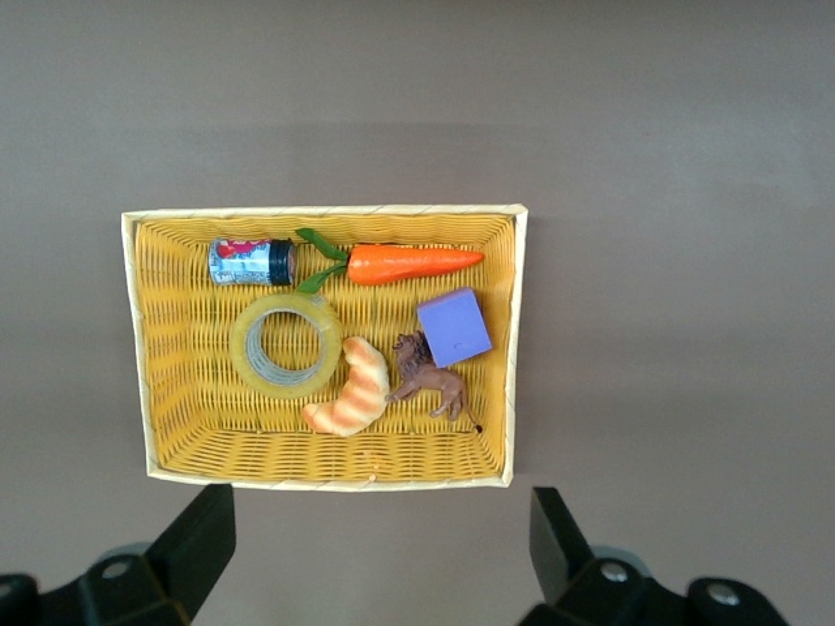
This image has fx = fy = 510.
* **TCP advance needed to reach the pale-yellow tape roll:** 359 mm.
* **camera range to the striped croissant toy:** 538 mm.
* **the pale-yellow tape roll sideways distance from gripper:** Left: 130 mm.
